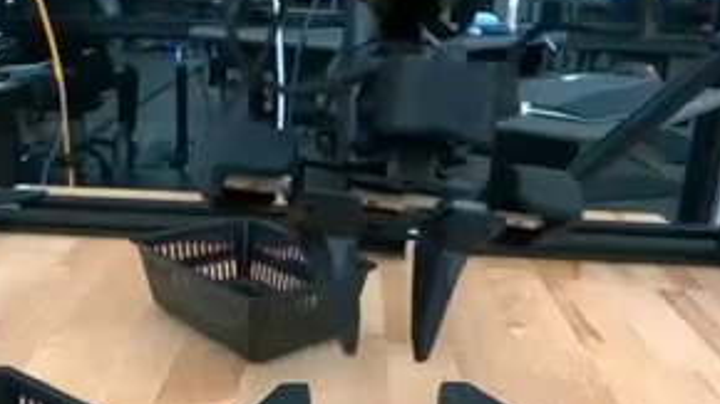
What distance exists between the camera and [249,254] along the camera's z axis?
2.210 feet

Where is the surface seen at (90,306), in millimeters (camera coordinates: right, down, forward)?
(-211, 81, 609)

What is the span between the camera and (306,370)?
0.524 meters

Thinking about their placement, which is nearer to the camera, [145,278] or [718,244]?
[145,278]

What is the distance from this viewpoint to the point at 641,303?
0.680 metres

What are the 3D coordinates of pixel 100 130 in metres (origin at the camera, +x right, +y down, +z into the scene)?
(-1.106, -0.303, 3.373)

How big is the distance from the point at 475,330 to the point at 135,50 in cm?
312.0

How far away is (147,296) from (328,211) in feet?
0.979

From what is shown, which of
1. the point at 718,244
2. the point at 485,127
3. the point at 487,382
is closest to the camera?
the point at 485,127

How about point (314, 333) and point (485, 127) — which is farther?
point (314, 333)

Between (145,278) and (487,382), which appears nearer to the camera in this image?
(487,382)

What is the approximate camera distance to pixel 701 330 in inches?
24.91

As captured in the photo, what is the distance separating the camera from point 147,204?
0.840m

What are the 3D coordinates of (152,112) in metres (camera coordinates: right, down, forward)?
(-0.911, -0.386, 3.496)

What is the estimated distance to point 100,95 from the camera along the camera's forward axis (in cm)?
339.2

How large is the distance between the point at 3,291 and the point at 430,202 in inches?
15.77

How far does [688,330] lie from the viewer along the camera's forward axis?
63.1 centimetres

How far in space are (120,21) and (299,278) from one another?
2972 millimetres

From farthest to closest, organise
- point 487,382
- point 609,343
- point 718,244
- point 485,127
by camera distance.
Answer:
point 718,244 → point 609,343 → point 487,382 → point 485,127

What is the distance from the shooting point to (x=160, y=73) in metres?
3.481

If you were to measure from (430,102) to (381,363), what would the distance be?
239 mm

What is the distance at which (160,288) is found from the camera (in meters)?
0.596

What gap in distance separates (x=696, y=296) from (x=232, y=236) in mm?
401
